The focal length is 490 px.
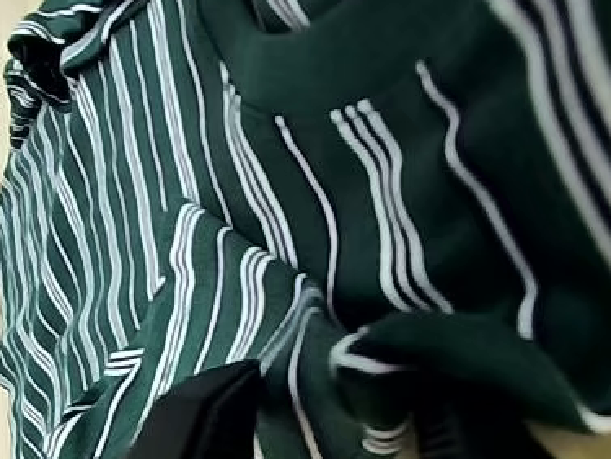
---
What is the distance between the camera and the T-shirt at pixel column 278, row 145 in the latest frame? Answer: 11.8 cm
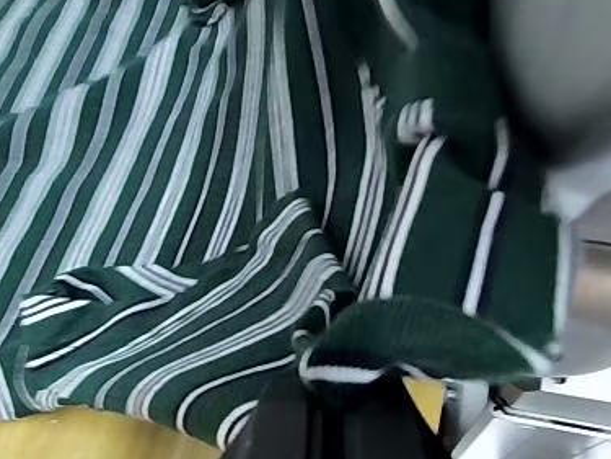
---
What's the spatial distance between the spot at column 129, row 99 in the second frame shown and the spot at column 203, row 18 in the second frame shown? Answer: 7.2 cm
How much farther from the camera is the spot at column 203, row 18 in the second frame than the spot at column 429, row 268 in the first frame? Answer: 23.8 cm
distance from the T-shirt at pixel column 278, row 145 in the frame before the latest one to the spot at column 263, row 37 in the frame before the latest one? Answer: 2.4 cm
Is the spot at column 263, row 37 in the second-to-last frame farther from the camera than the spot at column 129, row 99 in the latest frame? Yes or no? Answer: no
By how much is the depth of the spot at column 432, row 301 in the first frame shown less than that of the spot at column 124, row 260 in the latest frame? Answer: 14.6 cm
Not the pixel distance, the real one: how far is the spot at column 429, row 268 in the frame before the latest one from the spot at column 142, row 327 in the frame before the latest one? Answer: 11.6 cm
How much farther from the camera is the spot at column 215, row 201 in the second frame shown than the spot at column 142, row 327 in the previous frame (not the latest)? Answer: 7.5 cm
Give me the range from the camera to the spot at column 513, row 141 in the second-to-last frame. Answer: 7.6 cm
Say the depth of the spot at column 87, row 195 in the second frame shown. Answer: 24.8 cm
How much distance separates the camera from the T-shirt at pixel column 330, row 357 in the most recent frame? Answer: 7.3 cm
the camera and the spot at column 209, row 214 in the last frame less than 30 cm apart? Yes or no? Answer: yes
